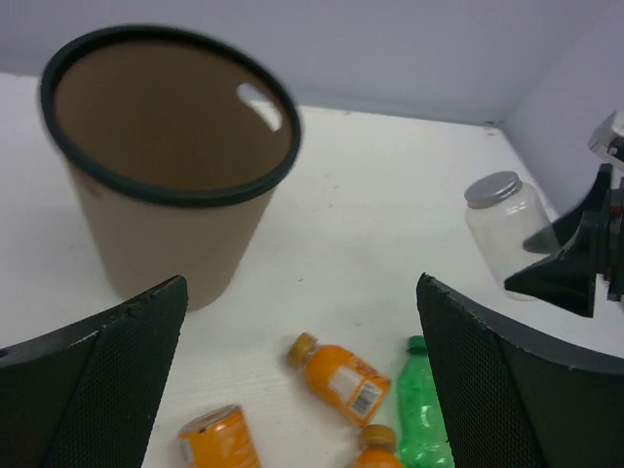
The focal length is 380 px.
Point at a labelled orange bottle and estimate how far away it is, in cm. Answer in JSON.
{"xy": [343, 379], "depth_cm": 40.7}
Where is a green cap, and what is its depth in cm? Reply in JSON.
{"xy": [416, 346], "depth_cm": 49.1}
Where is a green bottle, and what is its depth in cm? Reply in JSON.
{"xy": [423, 448], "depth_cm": 41.5}
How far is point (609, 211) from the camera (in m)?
0.298
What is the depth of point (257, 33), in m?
0.641
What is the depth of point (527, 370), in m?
0.070
